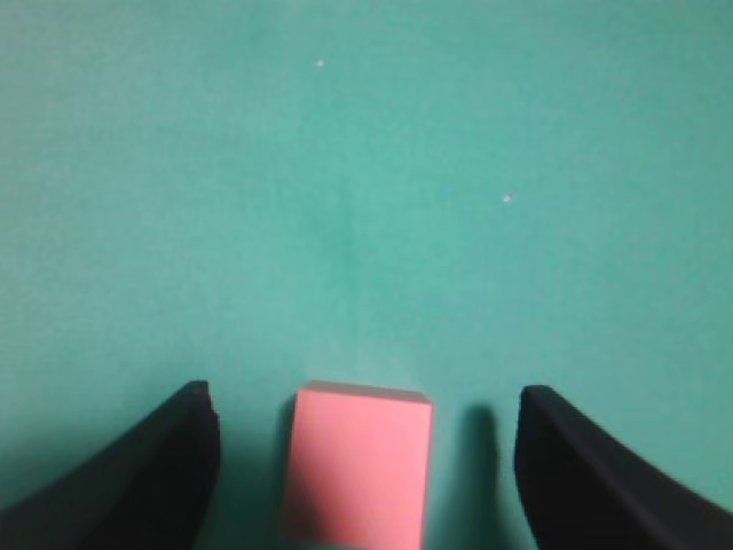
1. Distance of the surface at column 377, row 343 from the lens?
15.2 centimetres
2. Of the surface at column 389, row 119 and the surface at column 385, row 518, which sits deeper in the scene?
the surface at column 389, row 119
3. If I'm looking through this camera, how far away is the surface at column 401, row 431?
12.0 centimetres
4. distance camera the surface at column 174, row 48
16.5 centimetres
